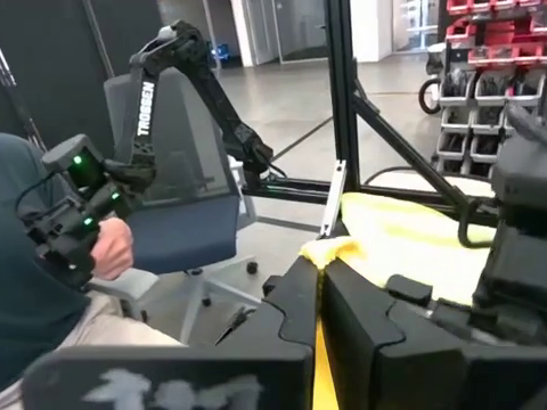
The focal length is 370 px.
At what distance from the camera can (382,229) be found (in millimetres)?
642

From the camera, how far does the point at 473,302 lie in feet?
0.908

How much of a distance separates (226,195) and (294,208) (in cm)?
77.2

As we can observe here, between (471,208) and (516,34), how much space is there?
5.296 feet

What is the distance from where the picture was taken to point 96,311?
3.059 feet

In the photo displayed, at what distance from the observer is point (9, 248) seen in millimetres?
710

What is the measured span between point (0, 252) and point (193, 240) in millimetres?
739

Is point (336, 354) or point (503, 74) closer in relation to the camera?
point (336, 354)

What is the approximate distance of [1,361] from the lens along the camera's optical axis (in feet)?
2.368

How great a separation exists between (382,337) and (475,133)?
2.190 m

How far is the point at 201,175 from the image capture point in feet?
5.761

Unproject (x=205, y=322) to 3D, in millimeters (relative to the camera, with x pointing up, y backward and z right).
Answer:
(-522, -1625, -299)

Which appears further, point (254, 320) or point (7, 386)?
point (7, 386)

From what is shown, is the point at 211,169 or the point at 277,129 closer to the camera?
the point at 211,169

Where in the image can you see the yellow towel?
(316, 341)

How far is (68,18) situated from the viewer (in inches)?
74.15

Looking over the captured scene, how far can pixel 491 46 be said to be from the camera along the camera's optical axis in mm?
1804

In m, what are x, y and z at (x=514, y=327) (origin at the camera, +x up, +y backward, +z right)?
(-0.086, -0.252, 0.170)
